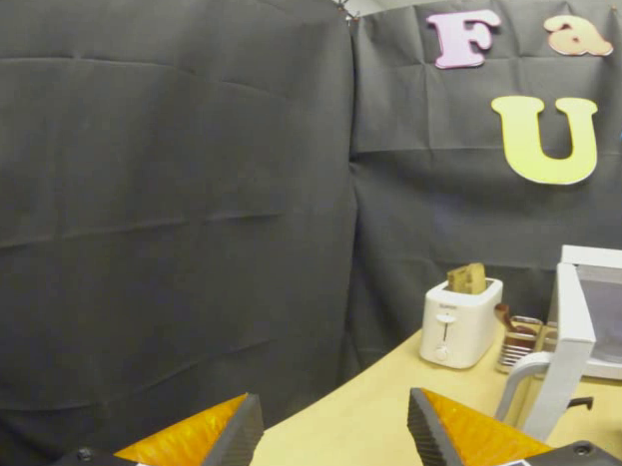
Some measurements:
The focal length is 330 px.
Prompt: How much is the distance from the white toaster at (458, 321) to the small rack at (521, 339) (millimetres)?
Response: 149mm.

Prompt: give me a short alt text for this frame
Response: Gripper view of a toy kitchen setup

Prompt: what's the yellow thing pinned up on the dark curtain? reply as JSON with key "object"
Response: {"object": "letter U"}

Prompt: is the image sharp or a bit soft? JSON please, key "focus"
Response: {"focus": "a bit soft"}

